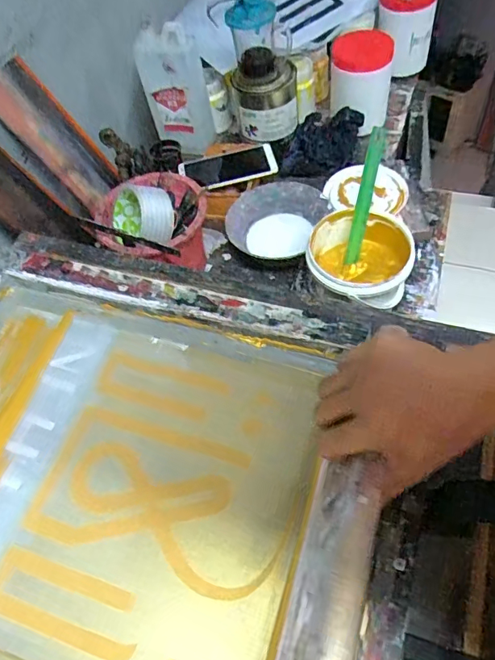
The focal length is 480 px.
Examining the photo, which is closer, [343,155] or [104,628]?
[104,628]

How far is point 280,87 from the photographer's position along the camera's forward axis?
0.769 metres

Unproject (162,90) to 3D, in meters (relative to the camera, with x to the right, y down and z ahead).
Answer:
(-0.146, -0.410, 0.825)

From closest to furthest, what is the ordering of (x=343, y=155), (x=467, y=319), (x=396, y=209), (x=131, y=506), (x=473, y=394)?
1. (x=473, y=394)
2. (x=131, y=506)
3. (x=396, y=209)
4. (x=343, y=155)
5. (x=467, y=319)

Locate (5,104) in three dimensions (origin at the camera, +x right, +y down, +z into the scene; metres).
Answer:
(-0.332, -0.308, 0.658)

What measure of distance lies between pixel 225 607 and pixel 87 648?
0.106m

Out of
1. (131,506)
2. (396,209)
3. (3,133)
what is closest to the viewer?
(131,506)

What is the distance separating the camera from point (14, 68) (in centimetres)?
65.9

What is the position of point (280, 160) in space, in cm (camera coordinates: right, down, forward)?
(5.8, -30.0, 85.5)

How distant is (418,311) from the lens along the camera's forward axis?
66.7 cm

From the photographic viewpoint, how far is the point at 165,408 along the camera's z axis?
0.461 metres

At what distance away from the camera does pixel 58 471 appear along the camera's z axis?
432mm

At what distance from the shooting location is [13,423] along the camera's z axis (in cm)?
46.5

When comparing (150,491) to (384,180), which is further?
(384,180)

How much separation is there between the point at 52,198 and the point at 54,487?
1.501ft

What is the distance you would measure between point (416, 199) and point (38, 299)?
57.6 centimetres

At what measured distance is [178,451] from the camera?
1.431 ft

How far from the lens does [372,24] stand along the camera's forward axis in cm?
94.3

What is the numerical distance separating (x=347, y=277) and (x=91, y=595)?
1.500 ft

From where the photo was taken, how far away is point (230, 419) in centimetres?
44.9

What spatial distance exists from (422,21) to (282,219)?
480mm

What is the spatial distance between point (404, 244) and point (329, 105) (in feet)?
1.526

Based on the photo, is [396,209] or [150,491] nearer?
[150,491]
